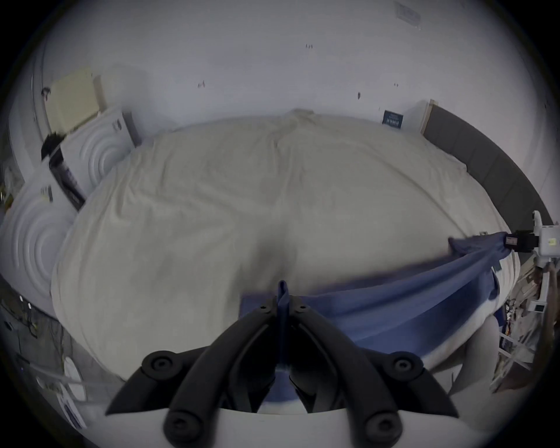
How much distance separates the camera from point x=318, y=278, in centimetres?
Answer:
24.7 cm.
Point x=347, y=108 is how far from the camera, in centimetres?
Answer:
84.9 cm.
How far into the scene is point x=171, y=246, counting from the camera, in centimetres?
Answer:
27.5 cm.
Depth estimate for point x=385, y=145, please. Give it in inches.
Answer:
23.2 in.
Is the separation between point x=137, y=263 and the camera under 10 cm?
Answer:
No.
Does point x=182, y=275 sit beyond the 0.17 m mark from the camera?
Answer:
Yes.
